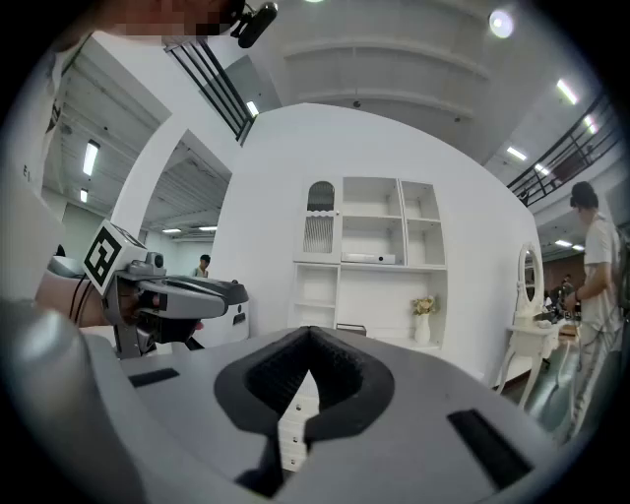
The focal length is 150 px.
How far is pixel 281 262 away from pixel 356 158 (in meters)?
1.211

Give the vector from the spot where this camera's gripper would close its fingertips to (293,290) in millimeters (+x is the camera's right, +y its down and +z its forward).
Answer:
(-112, 172, 783)

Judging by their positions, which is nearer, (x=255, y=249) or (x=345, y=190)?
(x=345, y=190)

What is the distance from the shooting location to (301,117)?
5.251ft

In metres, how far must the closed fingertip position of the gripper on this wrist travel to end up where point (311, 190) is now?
1.032

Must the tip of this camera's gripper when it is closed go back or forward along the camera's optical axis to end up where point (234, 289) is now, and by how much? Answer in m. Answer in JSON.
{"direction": "forward", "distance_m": 0.751}

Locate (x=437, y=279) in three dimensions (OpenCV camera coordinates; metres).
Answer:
(0.846, 0.171, 0.835)

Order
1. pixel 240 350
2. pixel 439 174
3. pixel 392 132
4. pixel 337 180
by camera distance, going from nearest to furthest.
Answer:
pixel 240 350, pixel 337 180, pixel 439 174, pixel 392 132

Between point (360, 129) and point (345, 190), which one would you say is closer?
point (345, 190)

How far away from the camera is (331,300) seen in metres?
1.064

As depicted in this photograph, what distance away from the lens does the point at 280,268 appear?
117.8 cm

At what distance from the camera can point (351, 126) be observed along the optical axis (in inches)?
55.32

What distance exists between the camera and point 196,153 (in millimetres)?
1230

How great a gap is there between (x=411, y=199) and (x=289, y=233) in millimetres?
1079

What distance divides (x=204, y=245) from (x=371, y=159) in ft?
14.116

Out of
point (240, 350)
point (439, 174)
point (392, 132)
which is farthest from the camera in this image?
point (392, 132)

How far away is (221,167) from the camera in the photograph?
4.970 feet

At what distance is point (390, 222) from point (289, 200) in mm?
866

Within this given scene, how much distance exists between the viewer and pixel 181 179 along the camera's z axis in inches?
70.85

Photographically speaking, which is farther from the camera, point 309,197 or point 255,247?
point 255,247

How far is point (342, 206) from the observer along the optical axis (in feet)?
3.064

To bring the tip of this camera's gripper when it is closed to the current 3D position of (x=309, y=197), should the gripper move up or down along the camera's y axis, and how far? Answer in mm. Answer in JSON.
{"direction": "up", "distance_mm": 448}

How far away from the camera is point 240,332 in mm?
886

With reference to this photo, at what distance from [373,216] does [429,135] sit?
1602 mm

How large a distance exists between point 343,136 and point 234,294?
72.40 inches

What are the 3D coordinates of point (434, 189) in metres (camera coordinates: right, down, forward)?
(0.874, -0.466, 0.849)

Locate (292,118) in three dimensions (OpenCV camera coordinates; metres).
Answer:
(-0.283, -1.874, 1.629)
